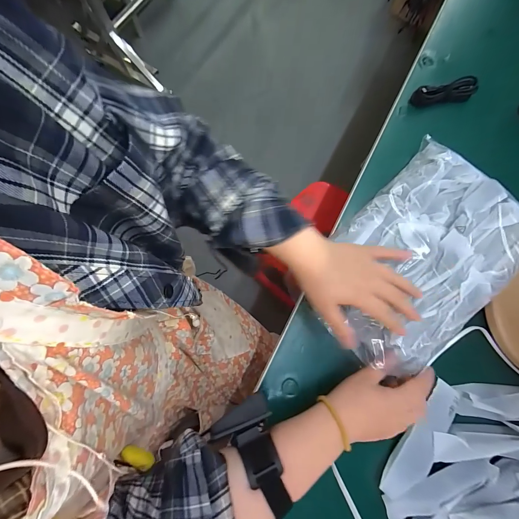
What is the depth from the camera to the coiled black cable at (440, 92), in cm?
45.8
